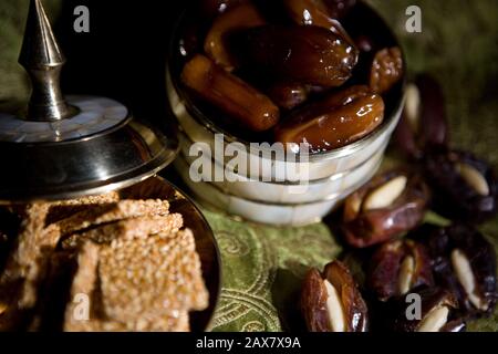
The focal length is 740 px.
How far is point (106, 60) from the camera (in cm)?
30.8
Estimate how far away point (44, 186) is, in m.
0.217
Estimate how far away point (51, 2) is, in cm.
28.8
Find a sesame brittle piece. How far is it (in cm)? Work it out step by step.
Location: (106, 216)
Edges: (44, 230), (167, 202)
Size in pixels = √((167 − 44)² + (230 − 202)²) = 126 px
True size ≈ 3.9 cm
Distance = focal length × true size / size in pixels = 740 × 3.9 / 126 = 22.9 cm
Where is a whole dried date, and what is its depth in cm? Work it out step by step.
Location: (300, 53)
Edges: (237, 41), (355, 63)
Size in pixels = √((355 − 237)² + (63 − 41)²) = 120 px
True size ≈ 4.1 cm
Distance = focal length × true size / size in pixels = 740 × 4.1 / 120 = 25.3 cm
